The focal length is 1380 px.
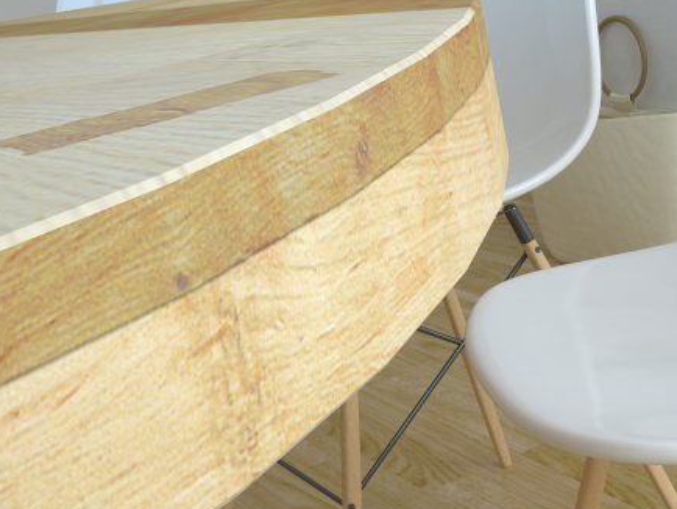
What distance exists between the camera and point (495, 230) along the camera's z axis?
127 inches

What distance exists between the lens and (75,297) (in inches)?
9.7

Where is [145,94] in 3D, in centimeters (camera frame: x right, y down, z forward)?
(-6, -5, 43)

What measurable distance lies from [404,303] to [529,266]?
2.54 m

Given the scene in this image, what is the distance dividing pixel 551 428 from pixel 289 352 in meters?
0.49

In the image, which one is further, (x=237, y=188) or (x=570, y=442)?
(x=570, y=442)

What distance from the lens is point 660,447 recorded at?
70 centimetres

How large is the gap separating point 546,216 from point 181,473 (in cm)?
258

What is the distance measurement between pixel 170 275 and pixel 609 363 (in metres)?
0.66

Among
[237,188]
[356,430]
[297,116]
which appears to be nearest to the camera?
[237,188]

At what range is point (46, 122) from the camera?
0.41m

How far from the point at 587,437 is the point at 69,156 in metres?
0.48

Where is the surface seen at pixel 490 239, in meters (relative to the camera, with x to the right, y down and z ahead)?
(0.35, -0.03, 3.14)

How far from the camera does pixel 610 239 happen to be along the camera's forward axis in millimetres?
2619

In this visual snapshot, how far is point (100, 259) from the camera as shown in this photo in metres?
0.25

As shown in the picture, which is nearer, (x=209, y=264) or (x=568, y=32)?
(x=209, y=264)

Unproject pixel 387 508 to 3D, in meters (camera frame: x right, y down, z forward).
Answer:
(0.07, 0.34, 1.86)

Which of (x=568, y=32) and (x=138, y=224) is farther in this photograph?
(x=568, y=32)

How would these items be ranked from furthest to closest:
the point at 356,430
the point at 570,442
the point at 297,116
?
1. the point at 356,430
2. the point at 570,442
3. the point at 297,116

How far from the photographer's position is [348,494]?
140 cm

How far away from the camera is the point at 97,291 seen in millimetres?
251

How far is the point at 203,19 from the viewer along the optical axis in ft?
2.66
